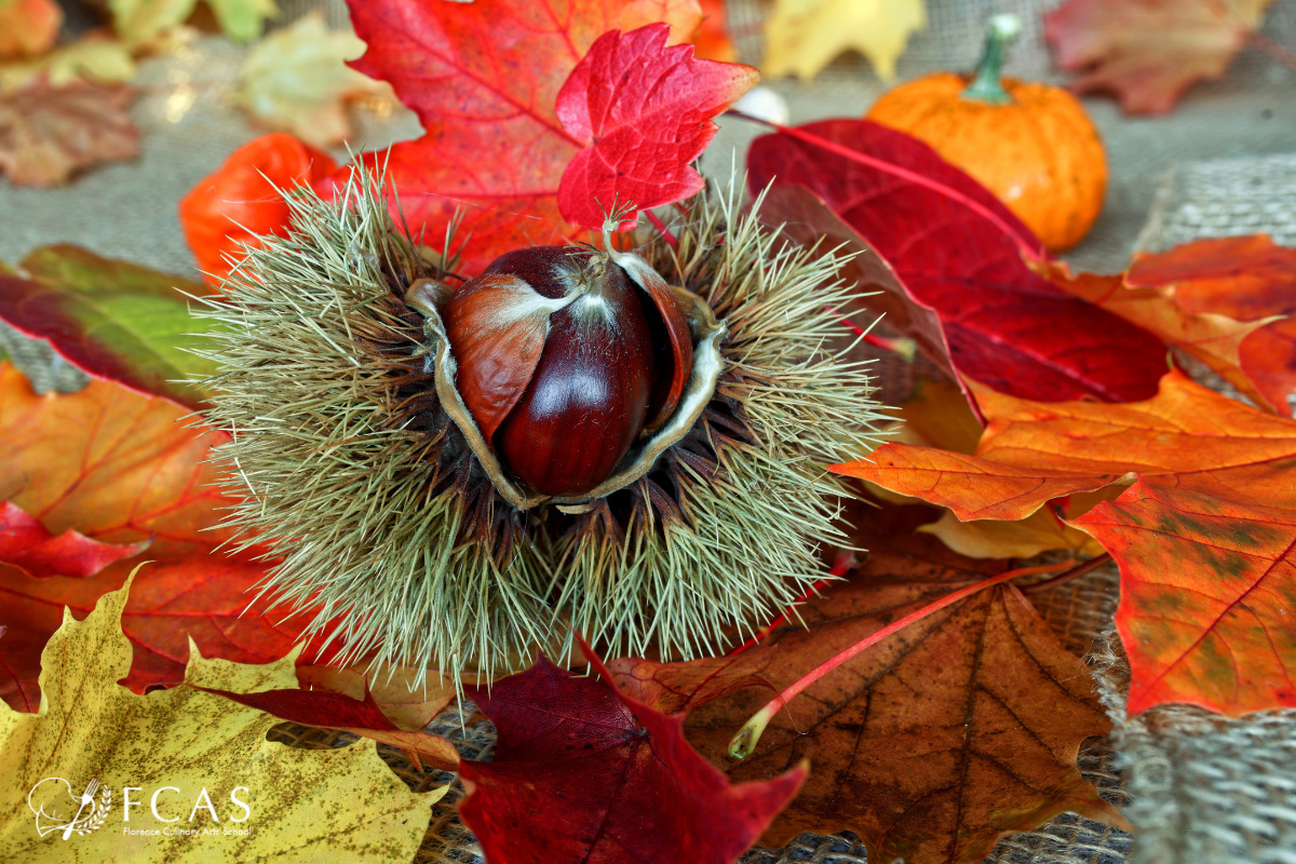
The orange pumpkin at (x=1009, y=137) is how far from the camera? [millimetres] About 286 mm.
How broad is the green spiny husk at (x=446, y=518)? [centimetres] About 8.1 cm.
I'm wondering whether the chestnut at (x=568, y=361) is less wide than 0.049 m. Yes.
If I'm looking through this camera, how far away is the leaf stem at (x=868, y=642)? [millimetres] About 155 mm.
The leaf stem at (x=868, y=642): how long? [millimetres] About 45 mm.
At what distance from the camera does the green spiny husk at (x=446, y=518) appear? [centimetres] About 15.4 cm.
